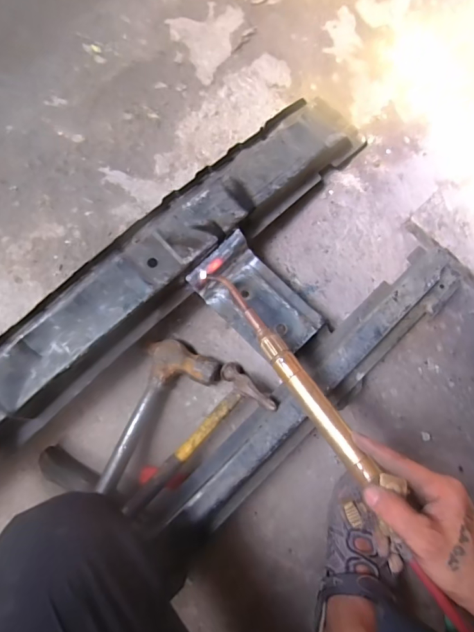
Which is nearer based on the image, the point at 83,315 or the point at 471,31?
the point at 83,315

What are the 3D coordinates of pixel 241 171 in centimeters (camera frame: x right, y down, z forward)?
(0.6, -20.5, 55.7)

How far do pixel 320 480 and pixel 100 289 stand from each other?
41.2 cm

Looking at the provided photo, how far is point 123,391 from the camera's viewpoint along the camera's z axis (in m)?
0.587

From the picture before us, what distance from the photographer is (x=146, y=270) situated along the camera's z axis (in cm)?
51.1

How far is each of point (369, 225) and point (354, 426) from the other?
32.0 centimetres

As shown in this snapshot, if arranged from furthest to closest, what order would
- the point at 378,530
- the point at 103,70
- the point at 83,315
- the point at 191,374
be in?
the point at 103,70 → the point at 191,374 → the point at 83,315 → the point at 378,530

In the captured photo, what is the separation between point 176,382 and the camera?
0.588 meters

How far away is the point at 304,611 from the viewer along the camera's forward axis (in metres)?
0.552

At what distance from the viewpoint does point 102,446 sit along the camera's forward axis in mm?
572

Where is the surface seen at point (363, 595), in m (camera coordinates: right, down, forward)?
(0.153, 0.338, 0.473)

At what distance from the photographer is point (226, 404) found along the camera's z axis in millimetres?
538

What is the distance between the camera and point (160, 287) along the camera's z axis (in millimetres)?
508

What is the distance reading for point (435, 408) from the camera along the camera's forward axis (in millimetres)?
596

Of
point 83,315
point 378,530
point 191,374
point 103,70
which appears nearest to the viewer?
point 378,530

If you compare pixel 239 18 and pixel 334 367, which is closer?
pixel 334 367

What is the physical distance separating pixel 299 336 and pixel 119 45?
592 mm

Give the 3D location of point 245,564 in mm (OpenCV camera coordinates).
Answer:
(11, 355, 560)

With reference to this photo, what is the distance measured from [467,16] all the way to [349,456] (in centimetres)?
81.3

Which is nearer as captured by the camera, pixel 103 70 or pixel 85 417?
pixel 85 417

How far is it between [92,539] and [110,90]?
66.5cm

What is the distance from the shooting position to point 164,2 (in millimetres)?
695

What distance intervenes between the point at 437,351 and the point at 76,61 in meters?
0.766
